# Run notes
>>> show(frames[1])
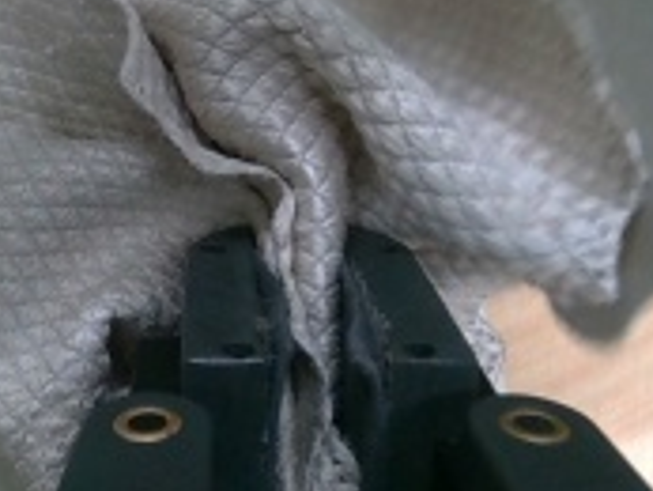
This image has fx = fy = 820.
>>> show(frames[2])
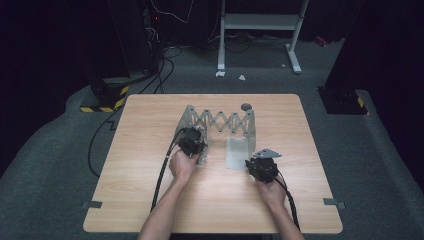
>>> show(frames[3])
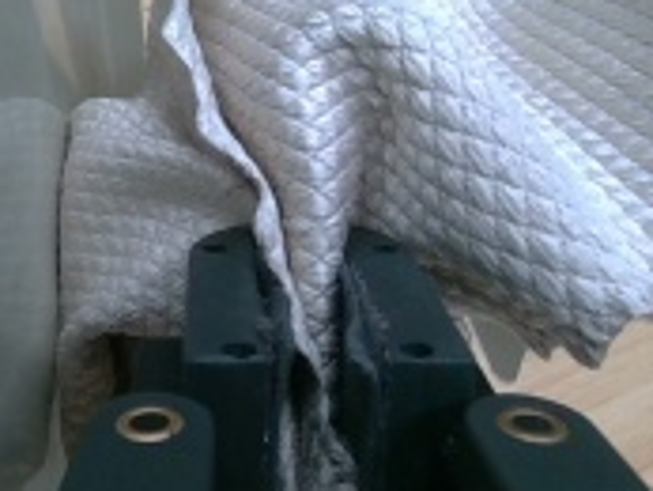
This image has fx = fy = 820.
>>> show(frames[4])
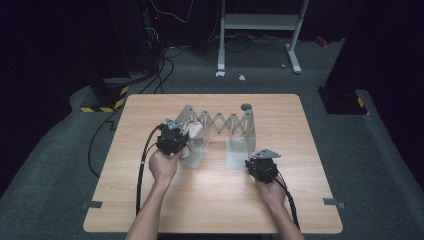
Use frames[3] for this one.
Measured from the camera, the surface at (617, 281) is 9.8 centimetres away.
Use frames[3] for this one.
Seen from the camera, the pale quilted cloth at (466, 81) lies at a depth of 9.9 centimetres.
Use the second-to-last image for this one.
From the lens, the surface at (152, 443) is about 6.7 centimetres away.
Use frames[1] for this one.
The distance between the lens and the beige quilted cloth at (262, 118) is 9.3 centimetres.
